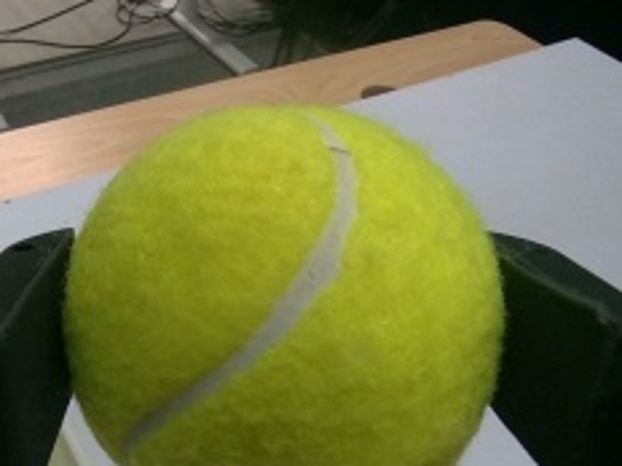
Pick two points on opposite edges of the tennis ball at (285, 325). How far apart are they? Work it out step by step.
Real size ≈ 6.7 cm
Endpoints: (65, 325), (502, 325)
Size in the image = 502 − 65 = 437 px
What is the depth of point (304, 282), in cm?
7.3
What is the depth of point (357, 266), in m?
0.073
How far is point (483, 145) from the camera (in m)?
0.458
